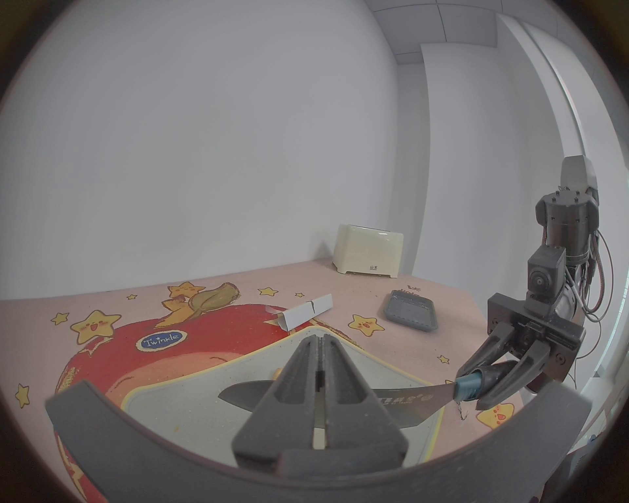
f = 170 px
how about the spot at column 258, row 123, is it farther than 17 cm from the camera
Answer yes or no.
Yes
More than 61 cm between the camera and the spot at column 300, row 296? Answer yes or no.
No
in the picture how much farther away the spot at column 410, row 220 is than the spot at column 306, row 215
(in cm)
Around 62 cm
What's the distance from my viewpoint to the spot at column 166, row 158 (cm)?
Around 23 cm
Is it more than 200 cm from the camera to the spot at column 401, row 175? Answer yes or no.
No
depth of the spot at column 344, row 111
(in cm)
Around 61 cm
